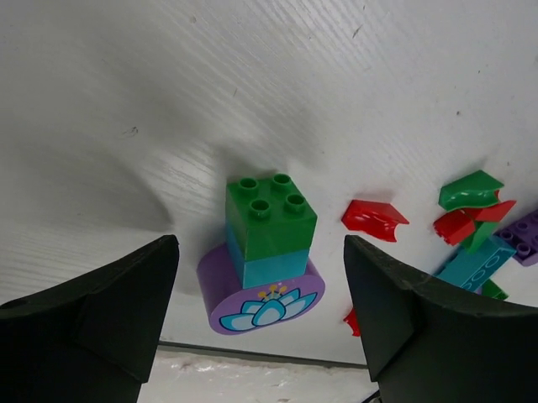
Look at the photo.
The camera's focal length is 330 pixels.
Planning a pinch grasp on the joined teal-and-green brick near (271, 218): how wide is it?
3.9cm
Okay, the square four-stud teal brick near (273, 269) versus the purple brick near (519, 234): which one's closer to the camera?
The square four-stud teal brick
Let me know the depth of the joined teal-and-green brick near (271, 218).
13.6cm
